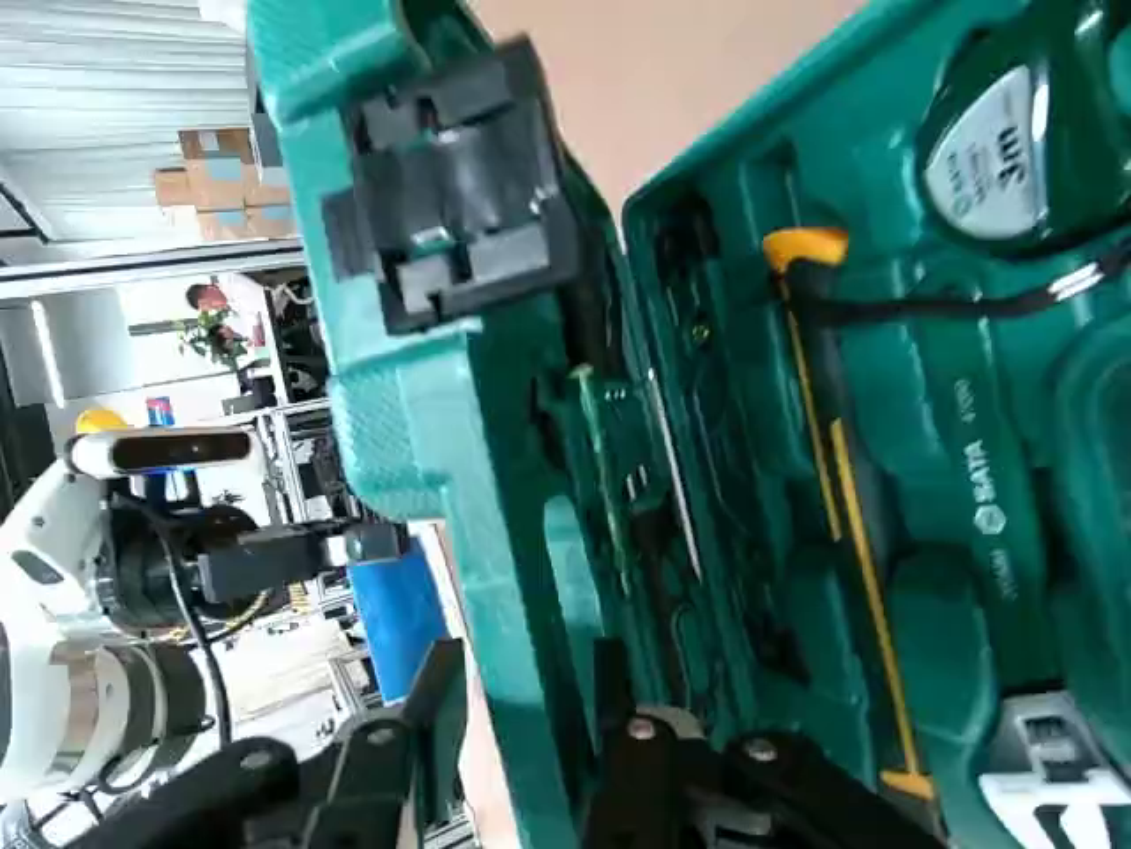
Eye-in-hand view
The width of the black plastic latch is 45 millimeters.
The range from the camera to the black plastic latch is 119 millimeters.
